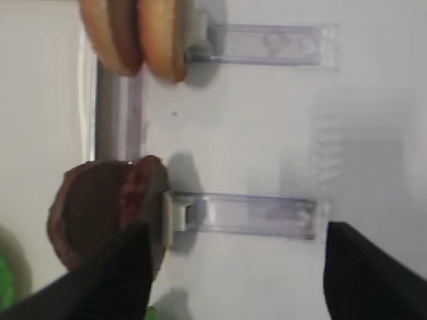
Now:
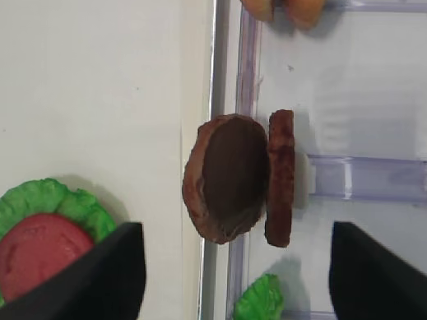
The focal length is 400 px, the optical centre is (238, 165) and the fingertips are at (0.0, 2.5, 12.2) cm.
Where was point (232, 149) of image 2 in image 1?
[100, 191]
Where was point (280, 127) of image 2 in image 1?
[135, 175]
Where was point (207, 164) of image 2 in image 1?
[68, 208]
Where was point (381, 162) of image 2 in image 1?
[256, 199]
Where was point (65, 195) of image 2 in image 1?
out of view
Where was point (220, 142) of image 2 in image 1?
[84, 187]
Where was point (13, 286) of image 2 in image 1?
out of view
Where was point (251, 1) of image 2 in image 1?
[106, 61]
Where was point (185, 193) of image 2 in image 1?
[49, 234]
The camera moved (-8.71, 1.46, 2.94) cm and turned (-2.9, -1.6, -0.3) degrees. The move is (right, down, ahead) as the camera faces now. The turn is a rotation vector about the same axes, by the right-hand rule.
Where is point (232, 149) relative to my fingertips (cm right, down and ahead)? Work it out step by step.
In image 1: (100, 191)
Lens distortion: small
Without the rotation = (100, 191) rotated by (2.9, 1.6, 0.3) degrees = (113, 170)
Disparity in x = 113 − 232 = -119 px
Pixels from centre = 113 − 238 = -125 px
Depth = (focal length × move right − pixels from centre × move ahead) / disparity = (400 × (-8.71) − (-125) × 2.94) / (-119) = (-3484 − (-367.5)) / (-119) = -3116.5 / (-119) = 26.2 cm
Right of the camera = (x − centre x) × depth / focal length = (232 − 238) × 26.2 / 400 = -0.4 cm
Down from the camera = (y − centre y) × depth / focal length = (149 − 165) × 26.2 / 400 = -1.0 cm
From the fingertips = (right, down, depth) − fingertips = (-0.4, -1.0, 26.2) − (0.0, 2.5, 12.2) = (-0.4, -3.5, 14.0) cm
Would closing now pinch that exact spot? no
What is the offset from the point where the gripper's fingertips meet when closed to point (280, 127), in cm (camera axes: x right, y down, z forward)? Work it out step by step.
In image 1: (135, 175)
Lens distortion: small
Without the rotation = (135, 175) rotated by (2.9, 1.6, 0.3) degrees = (147, 154)
Disparity in x = 147 − 280 = -133 px
Pixels from centre = 147 − 238 = -91 px
Depth = (focal length × move right − pixels from centre × move ahead) / disparity = (400 × (-8.71) − (-91) × 2.94) / (-133) = (-3484 − (-267.54)) / (-133) = -3216.46 / (-133) = 24.2 cm
Right of the camera = (x − centre x) × depth / focal length = (280 − 238) × 24.2 / 400 = 2.5 cm
Down from the camera = (y − centre y) × depth / focal length = (127 − 165) × 24.2 / 400 = -2.3 cm
From the fingertips = (right, down, depth) − fingertips = (2.5, -2.3, 24.2) − (0.0, 2.5, 12.2) = (2.5, -4.8, 12.0) cm
Would closing now pinch that exact spot? no
